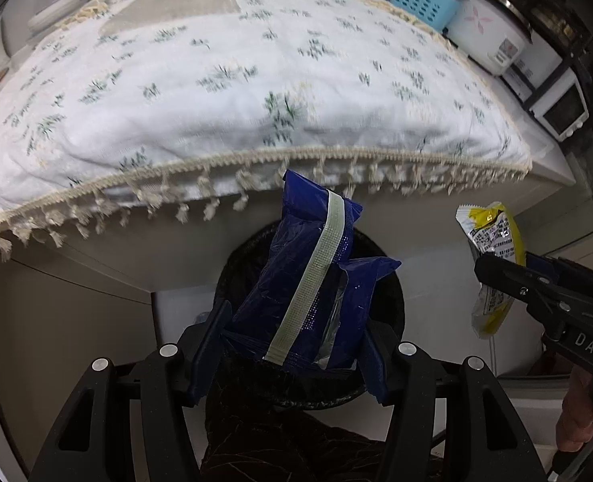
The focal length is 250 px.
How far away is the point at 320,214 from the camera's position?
0.11m

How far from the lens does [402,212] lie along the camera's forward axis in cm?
47.3

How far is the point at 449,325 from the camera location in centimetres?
106.8

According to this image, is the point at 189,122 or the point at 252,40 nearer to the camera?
the point at 189,122

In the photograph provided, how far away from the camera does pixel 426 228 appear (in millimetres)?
667

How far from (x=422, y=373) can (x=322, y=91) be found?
0.582ft

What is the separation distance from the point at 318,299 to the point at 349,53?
24.2 centimetres

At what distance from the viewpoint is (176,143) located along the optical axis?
139 millimetres

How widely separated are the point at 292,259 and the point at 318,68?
169 millimetres

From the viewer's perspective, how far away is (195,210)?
0.23 meters

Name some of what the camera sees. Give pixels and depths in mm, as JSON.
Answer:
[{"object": "blue wrapper", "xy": [308, 277], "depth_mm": 97}, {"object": "black-lined bin", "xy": [389, 301], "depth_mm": 369}, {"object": "floral tablecloth", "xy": [249, 80], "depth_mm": 146}]

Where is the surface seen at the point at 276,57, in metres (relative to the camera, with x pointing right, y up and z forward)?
(-0.015, 0.155, 0.165)

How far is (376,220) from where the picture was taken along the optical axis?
49.5 centimetres

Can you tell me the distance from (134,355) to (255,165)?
637 mm

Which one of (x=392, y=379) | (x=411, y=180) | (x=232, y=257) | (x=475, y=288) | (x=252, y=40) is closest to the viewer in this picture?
(x=392, y=379)

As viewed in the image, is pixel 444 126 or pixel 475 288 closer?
pixel 444 126

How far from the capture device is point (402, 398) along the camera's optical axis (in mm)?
55

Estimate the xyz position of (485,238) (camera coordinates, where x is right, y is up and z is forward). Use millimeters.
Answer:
(115, 2, 118)
